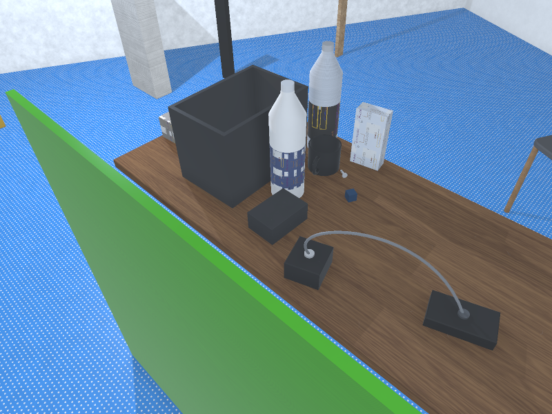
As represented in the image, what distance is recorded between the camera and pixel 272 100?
124.0 cm

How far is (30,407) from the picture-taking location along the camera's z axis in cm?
166.4

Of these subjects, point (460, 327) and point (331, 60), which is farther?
point (331, 60)

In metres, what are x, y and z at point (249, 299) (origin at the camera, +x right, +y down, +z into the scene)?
(-0.036, 0.125, 0.590)

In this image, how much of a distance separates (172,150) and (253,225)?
1.401ft

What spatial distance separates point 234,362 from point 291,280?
22.4 cm

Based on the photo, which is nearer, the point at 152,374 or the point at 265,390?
the point at 265,390

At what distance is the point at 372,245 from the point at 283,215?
8.57 inches

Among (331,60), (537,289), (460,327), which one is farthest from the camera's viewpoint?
(331,60)

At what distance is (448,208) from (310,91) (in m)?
0.470

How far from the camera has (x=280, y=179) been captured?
1.092 meters

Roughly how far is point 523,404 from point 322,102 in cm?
80.8

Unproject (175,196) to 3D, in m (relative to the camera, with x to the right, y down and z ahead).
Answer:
(-0.266, -0.028, 1.161)

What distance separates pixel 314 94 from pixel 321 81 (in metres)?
0.048

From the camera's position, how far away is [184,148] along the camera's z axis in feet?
3.696

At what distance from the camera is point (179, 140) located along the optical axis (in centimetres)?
112.3

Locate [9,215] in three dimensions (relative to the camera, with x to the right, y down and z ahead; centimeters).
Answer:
(-149.1, 4.8, 244.5)

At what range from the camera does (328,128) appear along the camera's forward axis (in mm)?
1230

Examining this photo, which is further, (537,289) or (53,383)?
(53,383)

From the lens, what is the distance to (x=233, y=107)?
1235 millimetres

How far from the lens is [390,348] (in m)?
0.829

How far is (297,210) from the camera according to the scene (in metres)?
1.034

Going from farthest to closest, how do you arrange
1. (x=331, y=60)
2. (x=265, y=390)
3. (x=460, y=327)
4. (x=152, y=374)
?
(x=152, y=374) → (x=331, y=60) → (x=460, y=327) → (x=265, y=390)
